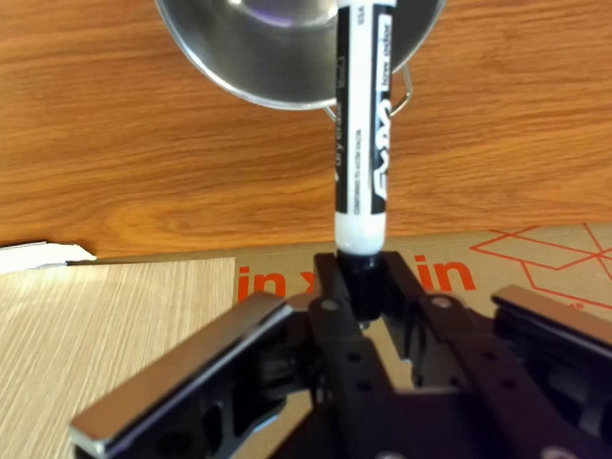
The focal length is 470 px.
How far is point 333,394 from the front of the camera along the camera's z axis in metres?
0.09

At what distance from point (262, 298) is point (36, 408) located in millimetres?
231

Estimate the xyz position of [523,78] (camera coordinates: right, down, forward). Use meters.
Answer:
(0.113, -0.079, 0.252)

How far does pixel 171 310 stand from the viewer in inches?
12.47

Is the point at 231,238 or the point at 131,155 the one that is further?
the point at 231,238

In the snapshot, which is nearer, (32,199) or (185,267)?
(32,199)

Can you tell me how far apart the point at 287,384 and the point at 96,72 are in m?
0.20

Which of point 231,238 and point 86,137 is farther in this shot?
point 231,238

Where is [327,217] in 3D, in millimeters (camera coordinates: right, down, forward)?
(15, -8, 320)

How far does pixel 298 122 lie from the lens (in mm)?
267

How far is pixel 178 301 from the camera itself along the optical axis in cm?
32.1

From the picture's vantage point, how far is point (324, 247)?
1.108ft

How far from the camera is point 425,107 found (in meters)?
0.26

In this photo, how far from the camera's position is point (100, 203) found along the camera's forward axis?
12.04 inches

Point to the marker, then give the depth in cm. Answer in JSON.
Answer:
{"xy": [361, 128], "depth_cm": 14.7}

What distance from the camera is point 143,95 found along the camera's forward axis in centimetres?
25.1

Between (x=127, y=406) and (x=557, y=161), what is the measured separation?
0.936 ft

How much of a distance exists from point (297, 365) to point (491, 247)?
0.24 m
